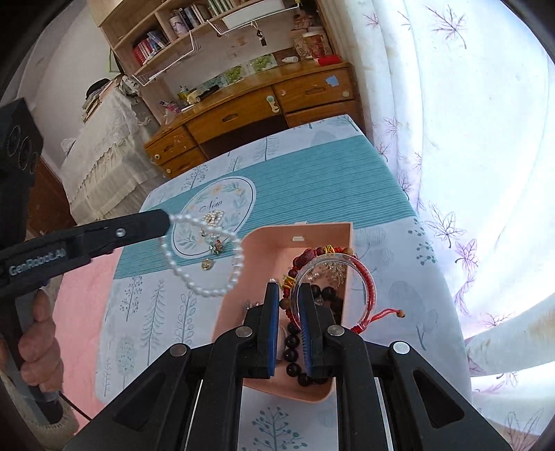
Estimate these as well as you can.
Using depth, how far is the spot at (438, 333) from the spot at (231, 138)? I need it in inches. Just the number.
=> 44.3
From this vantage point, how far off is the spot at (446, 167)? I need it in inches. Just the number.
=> 10.1
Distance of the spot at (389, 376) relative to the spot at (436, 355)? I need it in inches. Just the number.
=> 6.2
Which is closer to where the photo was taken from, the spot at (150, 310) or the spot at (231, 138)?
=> spot at (150, 310)
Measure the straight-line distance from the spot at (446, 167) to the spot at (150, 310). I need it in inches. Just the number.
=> 22.1
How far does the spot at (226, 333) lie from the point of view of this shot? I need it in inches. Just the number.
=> 3.0
